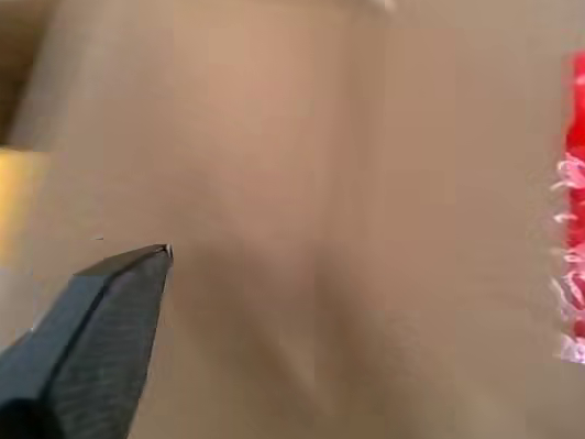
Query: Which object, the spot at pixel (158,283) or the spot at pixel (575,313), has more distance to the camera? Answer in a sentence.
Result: The spot at pixel (158,283) sits farther back.
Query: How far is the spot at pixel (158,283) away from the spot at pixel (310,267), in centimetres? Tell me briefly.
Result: Around 4.7cm, point to point.
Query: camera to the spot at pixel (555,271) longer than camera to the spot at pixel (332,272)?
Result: No.
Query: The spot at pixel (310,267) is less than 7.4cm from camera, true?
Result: No.
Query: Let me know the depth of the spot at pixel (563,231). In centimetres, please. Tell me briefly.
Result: Estimated at 7.6cm.
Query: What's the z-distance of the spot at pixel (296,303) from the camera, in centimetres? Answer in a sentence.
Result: The spot at pixel (296,303) sits about 11.8cm away.
